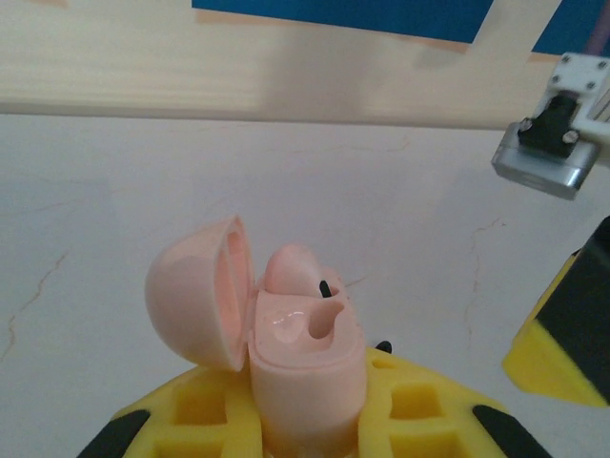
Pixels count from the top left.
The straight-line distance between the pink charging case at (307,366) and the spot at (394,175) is four hundred seventy-four millimetres.
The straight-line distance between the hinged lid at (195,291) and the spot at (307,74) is five hundred twenty-nine millimetres.
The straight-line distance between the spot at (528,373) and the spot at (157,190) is three hundred sixty-two millimetres.
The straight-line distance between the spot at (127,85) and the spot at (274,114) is two hundred three millimetres.
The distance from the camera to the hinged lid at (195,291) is sixty-one millimetres.
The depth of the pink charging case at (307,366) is fifty-seven millimetres.
